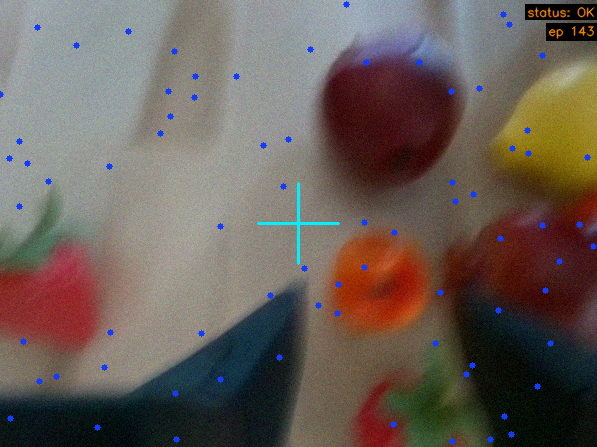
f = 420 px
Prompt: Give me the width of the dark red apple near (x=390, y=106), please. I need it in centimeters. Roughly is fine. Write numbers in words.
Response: four centimetres

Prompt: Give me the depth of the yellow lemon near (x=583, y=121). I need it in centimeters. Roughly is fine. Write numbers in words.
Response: thirteen centimetres

